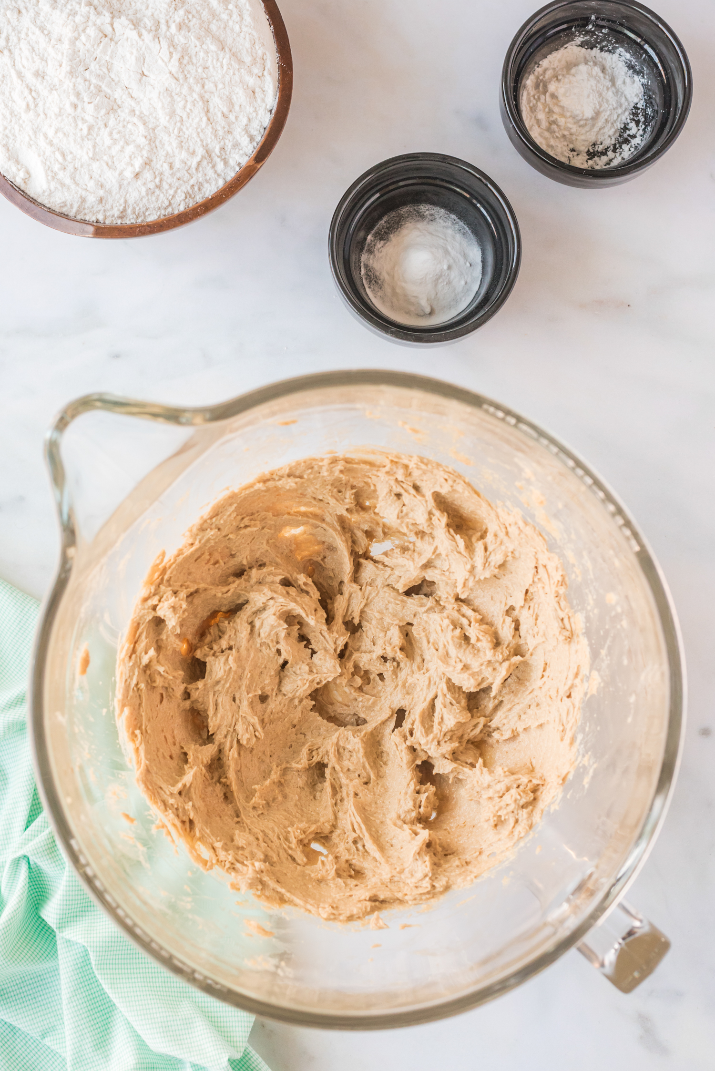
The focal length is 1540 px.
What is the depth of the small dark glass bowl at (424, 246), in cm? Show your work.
Edge pixels: (328, 246), (521, 246)
Actual span ≈ 7.3 cm
Span in pixels = 521 - 328 = 193 px
Depth = focal length * actual span / span in pixels = 1540 * 7.3 / 193 = 58.2 cm
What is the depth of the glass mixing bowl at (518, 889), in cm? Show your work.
Edge pixels: (28, 697), (685, 697)
Actual span ≈ 22.5 cm
Span in pixels = 685 - 28 = 657 px
Depth = focal length * actual span / span in pixels = 1540 * 22.5 / 657 = 52.7 cm
